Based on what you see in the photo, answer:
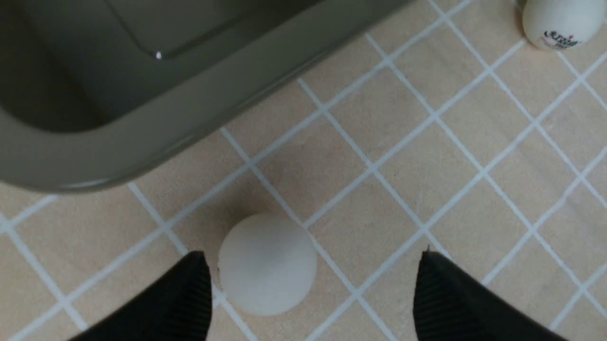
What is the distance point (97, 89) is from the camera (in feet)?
0.650

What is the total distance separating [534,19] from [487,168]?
91mm

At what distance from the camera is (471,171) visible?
9.08 inches

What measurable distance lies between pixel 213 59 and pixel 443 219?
14.2 cm

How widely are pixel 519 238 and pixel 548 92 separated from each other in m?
0.093

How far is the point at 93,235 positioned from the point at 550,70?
0.266m

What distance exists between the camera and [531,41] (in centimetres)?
25.5

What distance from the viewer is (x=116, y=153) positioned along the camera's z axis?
0.348ft

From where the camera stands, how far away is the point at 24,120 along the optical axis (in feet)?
0.346

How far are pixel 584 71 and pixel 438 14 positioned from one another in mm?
100

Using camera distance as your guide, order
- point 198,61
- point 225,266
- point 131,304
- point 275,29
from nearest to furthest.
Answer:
point 131,304 → point 275,29 → point 225,266 → point 198,61

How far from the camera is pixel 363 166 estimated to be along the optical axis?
8.58 inches

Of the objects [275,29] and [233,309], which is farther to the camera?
[233,309]

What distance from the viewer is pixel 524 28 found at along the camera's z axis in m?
0.253

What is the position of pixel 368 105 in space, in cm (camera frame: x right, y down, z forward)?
(3.3, -3.7, 22.8)

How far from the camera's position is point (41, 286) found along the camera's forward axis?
17.4 cm

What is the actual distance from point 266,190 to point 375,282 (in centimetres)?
6.8

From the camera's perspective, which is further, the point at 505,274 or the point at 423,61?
the point at 423,61

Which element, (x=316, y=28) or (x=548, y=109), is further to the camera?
(x=548, y=109)

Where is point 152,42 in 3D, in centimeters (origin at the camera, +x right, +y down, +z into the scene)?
(-7.5, -6.5, 20.9)

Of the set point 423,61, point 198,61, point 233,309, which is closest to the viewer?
point 233,309

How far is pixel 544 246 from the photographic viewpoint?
0.747 ft

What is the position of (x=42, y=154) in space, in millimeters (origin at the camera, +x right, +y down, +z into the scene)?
(-63, -5, 102)
